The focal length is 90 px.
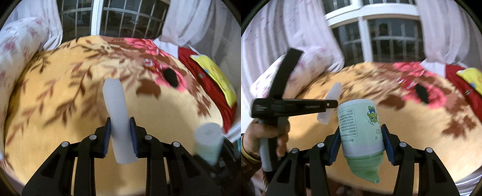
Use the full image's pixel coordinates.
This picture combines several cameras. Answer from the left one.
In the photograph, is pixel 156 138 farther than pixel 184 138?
No

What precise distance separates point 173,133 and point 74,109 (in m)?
0.247

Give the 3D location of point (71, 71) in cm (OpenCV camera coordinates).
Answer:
(-17.1, -8.9, 27.6)

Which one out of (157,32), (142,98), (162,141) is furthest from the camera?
(157,32)

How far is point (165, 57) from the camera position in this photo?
0.474m

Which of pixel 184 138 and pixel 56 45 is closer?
pixel 184 138

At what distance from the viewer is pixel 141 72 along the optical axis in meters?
0.338

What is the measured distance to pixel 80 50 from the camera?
0.372 m

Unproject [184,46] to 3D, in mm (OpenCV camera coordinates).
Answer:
(502, -408, 526)

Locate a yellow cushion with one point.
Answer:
(213, 78)

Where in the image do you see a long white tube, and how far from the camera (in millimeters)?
[117, 111], 110 millimeters

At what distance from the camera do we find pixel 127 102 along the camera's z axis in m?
0.250

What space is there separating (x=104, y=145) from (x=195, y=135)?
0.859 feet

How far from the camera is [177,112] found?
246mm

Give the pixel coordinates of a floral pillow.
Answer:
[16, 49]

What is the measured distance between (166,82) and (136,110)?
7.70 inches

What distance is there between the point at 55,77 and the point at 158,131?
1.117 ft

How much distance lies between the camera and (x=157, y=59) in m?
0.444

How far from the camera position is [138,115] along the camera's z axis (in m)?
0.230

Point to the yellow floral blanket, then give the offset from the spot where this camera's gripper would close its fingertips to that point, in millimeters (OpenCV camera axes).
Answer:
[52, 105], offset (-180, -15, 64)

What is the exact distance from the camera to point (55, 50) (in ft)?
1.172
